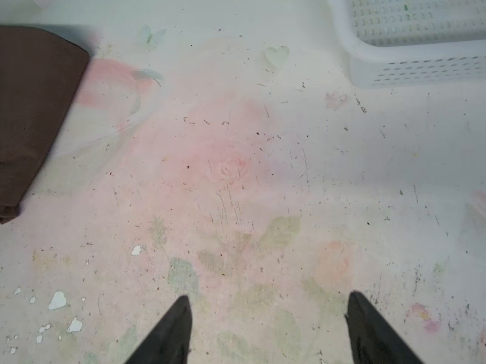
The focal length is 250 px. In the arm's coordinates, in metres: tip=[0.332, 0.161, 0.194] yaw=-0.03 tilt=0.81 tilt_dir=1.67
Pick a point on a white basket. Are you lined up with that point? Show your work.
White basket: pixel (449, 6)
Spot straight below the gripper: (287, 273)
Offset right in the image ≈ 0.230 m
Offset up in the image ≈ 0.312 m
Image right, in the arm's axes = (cos(yaw), sin(yaw)) = (cos(-0.03), sin(-0.03)) = (1.000, -0.030)
Image up, in the arm's axes = (-sin(yaw), cos(yaw)) = (0.030, 1.000)
Move = offset right × image right + offset up × image up = 0.230 × (1.000, -0.030) + 0.312 × (0.030, 1.000) = (0.239, 0.305) m
Target = tip + move = (0.332, 0.161) + (0.239, 0.305) = (0.571, 0.466) m
Length of the move = √(0.239² + 0.305²) = 0.387 m
Lined up (within 0.02 m)? 0.387 ≥ 0.02, so no
